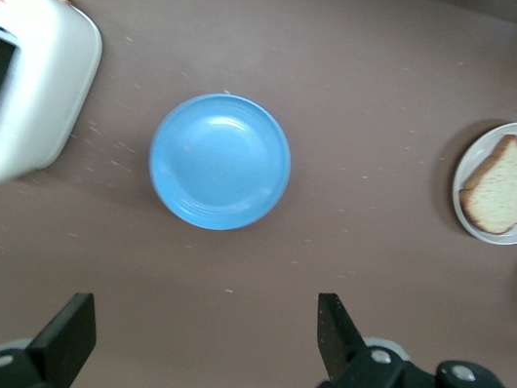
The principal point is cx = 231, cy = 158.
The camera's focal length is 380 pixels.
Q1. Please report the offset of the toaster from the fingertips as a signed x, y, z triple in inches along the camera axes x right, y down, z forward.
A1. -7.3, -6.3, 8.0

